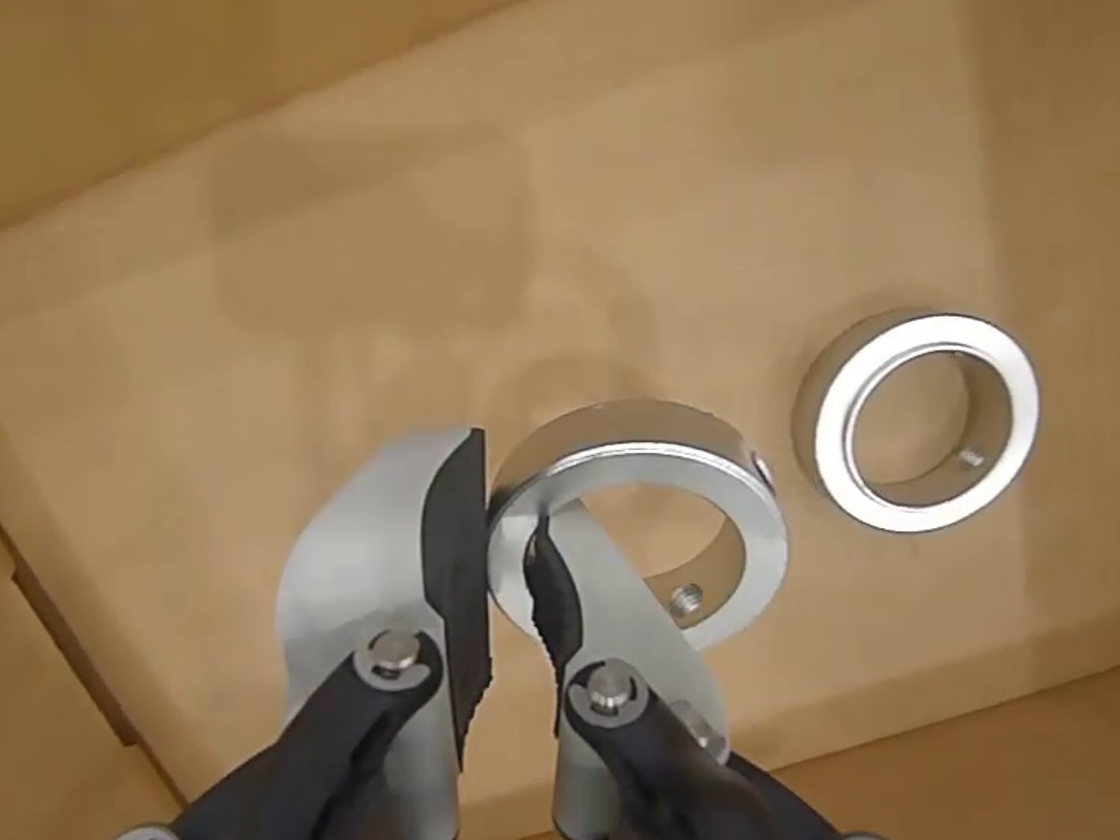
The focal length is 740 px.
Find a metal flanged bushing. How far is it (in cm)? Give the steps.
Position in the image: (1004, 404)
Endpoints: (795, 422), (1037, 422)
Apparent size = 1037 - 795 = 242 px
Physical size ≈ 5.3 cm
Distance from the camera = focal length · physical size / apparent size = 740 · 5.3 / 242 = 16.2 cm
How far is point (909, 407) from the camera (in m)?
0.17
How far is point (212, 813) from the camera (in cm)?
7.6
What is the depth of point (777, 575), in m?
0.13
